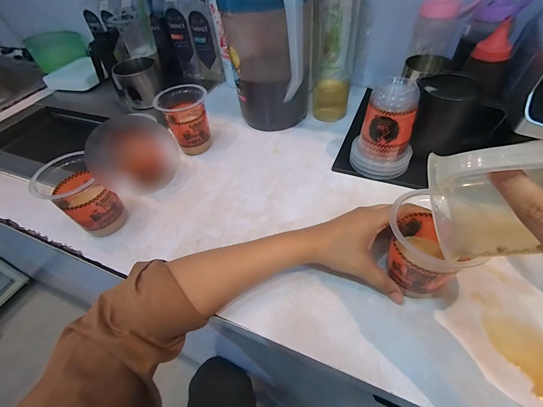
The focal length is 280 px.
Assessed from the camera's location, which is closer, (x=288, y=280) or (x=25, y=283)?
(x=288, y=280)

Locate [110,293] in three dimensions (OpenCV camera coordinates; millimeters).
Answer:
(-172, 96, 301)

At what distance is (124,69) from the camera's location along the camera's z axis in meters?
0.640

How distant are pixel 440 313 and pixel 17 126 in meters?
0.959

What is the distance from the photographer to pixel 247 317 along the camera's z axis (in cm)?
32.8

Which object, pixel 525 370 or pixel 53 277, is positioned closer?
pixel 525 370

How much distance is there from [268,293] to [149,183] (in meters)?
0.300

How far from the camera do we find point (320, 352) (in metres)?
0.299

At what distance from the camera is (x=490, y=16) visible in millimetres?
446

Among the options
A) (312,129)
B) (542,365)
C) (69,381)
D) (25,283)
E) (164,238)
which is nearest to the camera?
(69,381)

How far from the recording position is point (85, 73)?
825mm

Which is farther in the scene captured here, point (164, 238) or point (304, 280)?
point (164, 238)

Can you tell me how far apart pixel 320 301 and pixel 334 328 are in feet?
0.109

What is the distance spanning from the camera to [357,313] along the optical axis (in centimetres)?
32.0

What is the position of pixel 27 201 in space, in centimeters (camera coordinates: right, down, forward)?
(-62.7, -0.5, 72.6)

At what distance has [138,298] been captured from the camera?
28.8cm

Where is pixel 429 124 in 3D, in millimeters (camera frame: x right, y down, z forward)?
(240, -120, 429)

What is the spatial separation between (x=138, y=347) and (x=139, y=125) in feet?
1.048

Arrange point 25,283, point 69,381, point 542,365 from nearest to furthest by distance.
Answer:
point 69,381
point 542,365
point 25,283

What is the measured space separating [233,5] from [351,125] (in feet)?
0.949

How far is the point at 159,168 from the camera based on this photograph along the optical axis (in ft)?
1.661

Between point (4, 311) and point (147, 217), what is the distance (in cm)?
148.5

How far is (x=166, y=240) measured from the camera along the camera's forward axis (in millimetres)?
413
